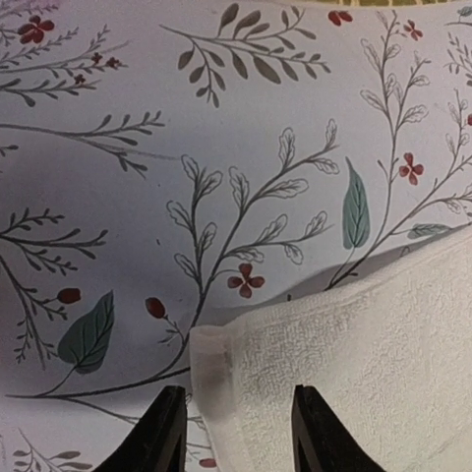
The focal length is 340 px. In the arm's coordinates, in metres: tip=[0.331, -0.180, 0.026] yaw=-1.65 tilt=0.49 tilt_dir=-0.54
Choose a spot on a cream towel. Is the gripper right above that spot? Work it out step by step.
Cream towel: at (429, 354)
Spot straight below the gripper: (225, 371)
Gap right in the picture ≈ 0.099 m
Gap up in the picture ≈ -0.009 m, ignoring height (the point only appears above the landing spot because of the viewpoint)
Picture right, in the arm's axes = (cos(yaw), sin(yaw)) = (cos(-1.65), sin(-1.65)) = (-0.079, -0.997)
Picture up, in the arm's axes = (-sin(yaw), cos(yaw)) = (0.997, -0.079)
Move = gap right * picture right + gap up * picture up = 0.099 * (-0.079, -0.997) + (-0.009) * (0.997, -0.079) = (-0.017, -0.098) m
Goal = tip + move = (0.331, -0.180) + (-0.017, -0.098) = (0.314, -0.278) m
Length of the move = sqrt((-0.017)^2 + (-0.098)^2) = 0.099 m
Lined up (within 0.02 m)? 0.099 >= 0.02, so no
